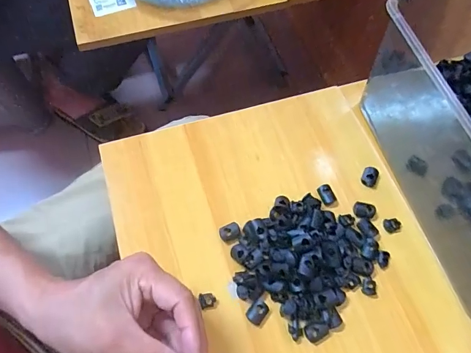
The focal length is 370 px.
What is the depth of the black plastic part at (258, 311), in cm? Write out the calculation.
Edge pixels: (265, 302), (250, 322)
True span ≈ 2.3 cm
Span in pixels = √((265 − 250)² + (322 − 302)²) = 25 px
Depth = focal length × true span / span in pixels = 370 × 2.3 / 25 = 34.0 cm
